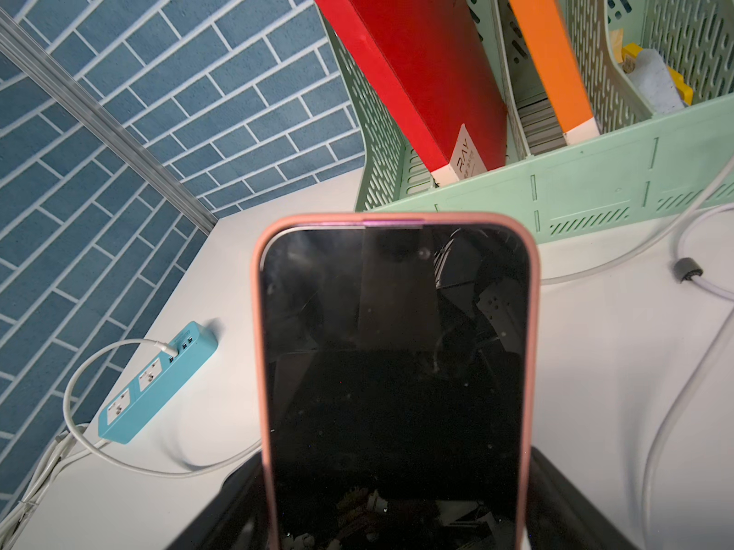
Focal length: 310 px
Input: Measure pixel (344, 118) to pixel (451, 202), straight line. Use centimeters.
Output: ~33.8 centimeters.
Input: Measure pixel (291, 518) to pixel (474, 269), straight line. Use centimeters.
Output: ~7.8 centimeters.
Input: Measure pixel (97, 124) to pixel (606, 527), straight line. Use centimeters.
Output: ~81.9 centimeters.
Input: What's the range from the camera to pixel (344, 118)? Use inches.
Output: ~20.9 inches.
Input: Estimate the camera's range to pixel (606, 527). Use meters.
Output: ~0.059 meters.
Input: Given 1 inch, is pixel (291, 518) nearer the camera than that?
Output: No.
